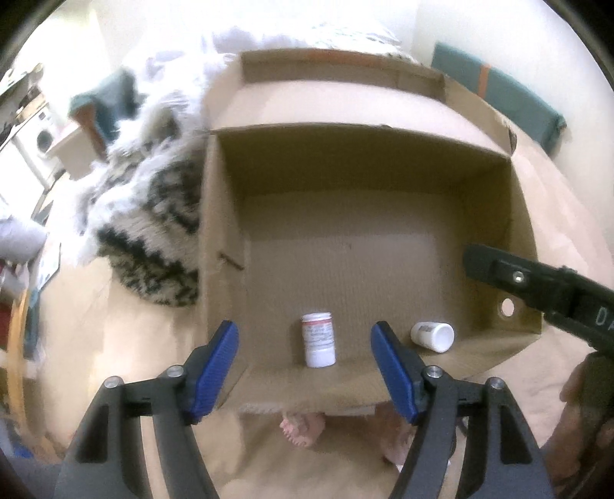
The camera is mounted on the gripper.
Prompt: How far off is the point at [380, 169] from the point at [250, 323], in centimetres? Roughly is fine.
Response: 19 centimetres

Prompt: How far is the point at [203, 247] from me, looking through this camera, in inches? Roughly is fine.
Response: 5 inches

